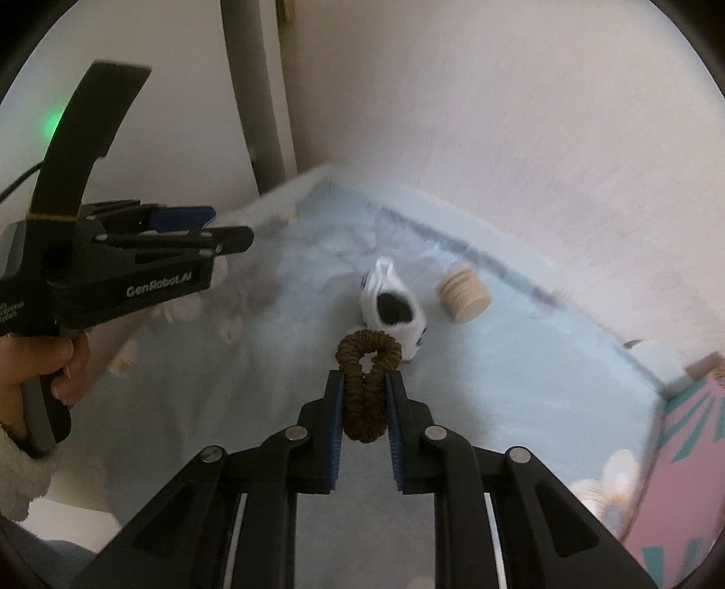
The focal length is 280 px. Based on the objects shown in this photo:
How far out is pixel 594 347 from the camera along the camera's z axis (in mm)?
159

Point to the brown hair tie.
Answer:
[366, 385]

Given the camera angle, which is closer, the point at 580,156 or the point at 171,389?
the point at 580,156

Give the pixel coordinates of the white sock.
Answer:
(393, 312)

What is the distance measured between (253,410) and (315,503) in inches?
2.47

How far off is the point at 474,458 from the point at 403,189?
0.698 feet

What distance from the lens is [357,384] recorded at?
10.6cm

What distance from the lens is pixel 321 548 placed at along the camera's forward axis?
100mm

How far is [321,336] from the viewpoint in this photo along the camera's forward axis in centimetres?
17.4

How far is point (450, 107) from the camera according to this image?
0.477ft

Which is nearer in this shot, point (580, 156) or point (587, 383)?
point (580, 156)

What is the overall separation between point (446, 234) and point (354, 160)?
0.106m

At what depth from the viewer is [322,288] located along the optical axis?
0.648 ft

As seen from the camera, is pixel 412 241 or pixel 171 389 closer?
pixel 171 389

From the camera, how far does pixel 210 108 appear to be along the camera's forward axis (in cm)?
16.2

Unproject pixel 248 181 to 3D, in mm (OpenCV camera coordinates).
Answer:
(-118, -128, 246)

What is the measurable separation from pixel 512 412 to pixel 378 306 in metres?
0.101

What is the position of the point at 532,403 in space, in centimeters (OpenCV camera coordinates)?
(10.1, 5.8, 14.2)

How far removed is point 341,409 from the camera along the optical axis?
9.3 cm
